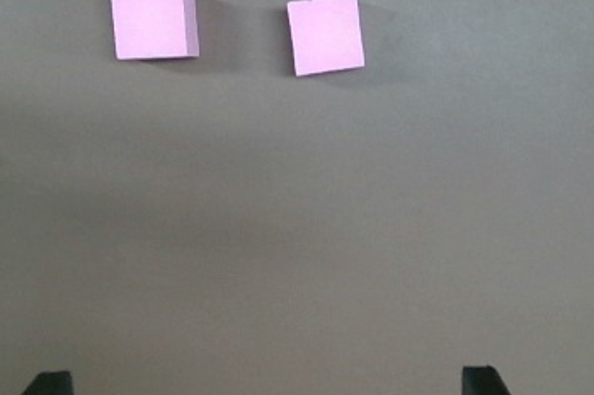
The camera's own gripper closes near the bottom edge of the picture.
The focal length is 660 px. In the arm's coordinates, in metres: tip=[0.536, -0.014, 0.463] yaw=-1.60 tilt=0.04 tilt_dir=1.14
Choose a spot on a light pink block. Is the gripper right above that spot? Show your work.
Light pink block: pixel (152, 16)
Going straight down, the gripper lands at: (316, 150)
Error right in the picture ≈ -0.137 m
Error up in the picture ≈ 0.124 m
Picture right, in the arm's axes = (cos(yaw), sin(yaw)) = (cos(-1.60), sin(-1.60)) = (-0.029, -1.000)
Picture up, in the arm's axes = (-sin(yaw), cos(yaw)) = (1.000, -0.029)
Move = error right · picture right + error up · picture up = -0.137 · (-0.029, -1.000) + 0.124 · (1.000, -0.029) = (0.128, 0.133) m
New position = tip + move = (0.536, -0.014) + (0.128, 0.133) = (0.664, 0.119) m
Distance to move = √(0.128² + 0.133²) = 0.185 m
Lined up (within 0.02 m)? 0.185 ≥ 0.02, so no
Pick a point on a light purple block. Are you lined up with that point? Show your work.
Light purple block: pixel (327, 36)
Going straight down, the gripper lands at: (316, 150)
Error right in the picture ≈ 0.011 m
Error up in the picture ≈ 0.105 m
Picture right, in the arm's axes = (cos(yaw), sin(yaw)) = (cos(-1.60), sin(-1.60)) = (-0.029, -1.000)
Picture up, in the arm's axes = (-sin(yaw), cos(yaw)) = (1.000, -0.029)
Move = error right · picture right + error up · picture up = 0.011 · (-0.029, -1.000) + 0.105 · (1.000, -0.029) = (0.105, -0.014) m
New position = tip + move = (0.536, -0.014) + (0.105, -0.014) = (0.641, -0.028) m
Distance to move = √(0.105² + (-0.014)²) = 0.106 m
Lined up (within 0.02 m)? 0.106 ≥ 0.02, so no
